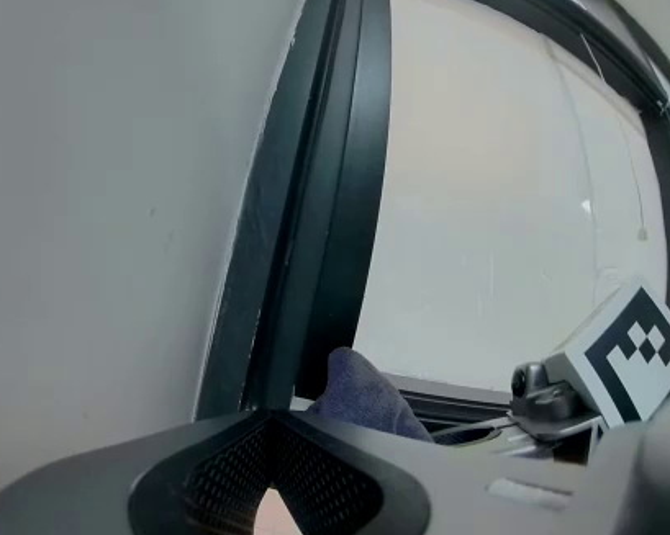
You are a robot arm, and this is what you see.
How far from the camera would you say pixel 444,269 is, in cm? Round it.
28
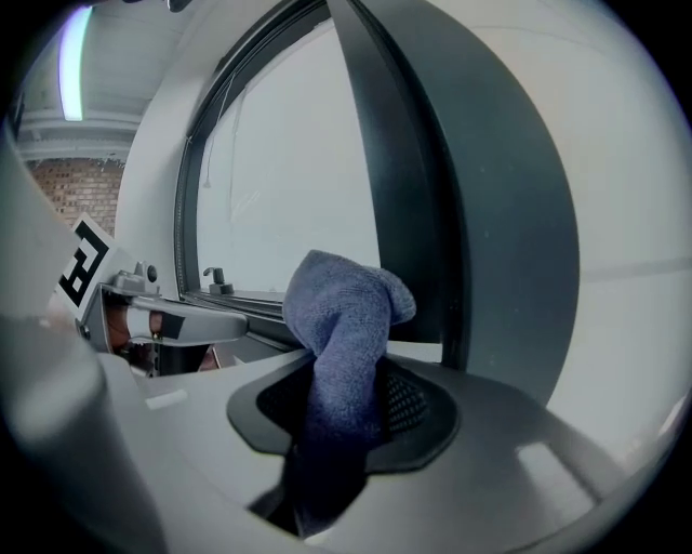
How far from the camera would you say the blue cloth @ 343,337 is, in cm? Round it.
7
